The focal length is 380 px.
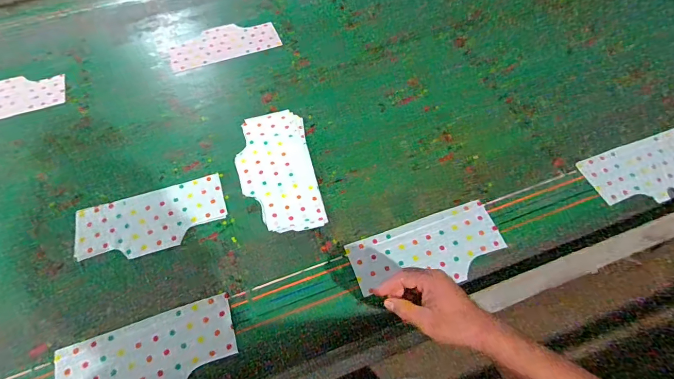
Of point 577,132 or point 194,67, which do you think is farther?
point 194,67

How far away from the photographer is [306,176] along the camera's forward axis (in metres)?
0.795

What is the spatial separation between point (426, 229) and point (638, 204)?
0.429m

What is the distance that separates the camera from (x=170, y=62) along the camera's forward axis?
1.014 m

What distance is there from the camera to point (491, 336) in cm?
48.9

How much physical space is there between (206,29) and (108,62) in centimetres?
27.4

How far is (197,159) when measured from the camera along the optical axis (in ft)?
2.765

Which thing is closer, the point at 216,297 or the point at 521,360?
the point at 521,360

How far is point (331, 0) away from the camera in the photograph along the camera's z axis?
3.666 ft

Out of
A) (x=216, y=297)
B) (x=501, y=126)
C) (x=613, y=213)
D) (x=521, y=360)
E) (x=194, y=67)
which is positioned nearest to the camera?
(x=521, y=360)

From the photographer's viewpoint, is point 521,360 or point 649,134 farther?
point 649,134

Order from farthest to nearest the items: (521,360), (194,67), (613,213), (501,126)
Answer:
(194,67), (501,126), (613,213), (521,360)

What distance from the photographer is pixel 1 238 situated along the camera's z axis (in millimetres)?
725

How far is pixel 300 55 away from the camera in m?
1.030

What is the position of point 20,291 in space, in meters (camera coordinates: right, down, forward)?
(-0.586, 0.188, 0.707)

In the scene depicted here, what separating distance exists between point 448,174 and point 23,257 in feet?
2.852

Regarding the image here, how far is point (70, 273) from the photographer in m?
0.729

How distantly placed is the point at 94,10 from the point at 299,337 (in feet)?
3.853

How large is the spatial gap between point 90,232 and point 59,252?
2.49 inches

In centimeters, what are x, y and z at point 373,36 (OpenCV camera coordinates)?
(9.9, -41.1, 102.7)

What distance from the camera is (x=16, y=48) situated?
107.5 cm

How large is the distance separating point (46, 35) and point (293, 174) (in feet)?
3.023

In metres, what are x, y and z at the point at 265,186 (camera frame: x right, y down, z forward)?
(-0.148, -0.006, 0.788)
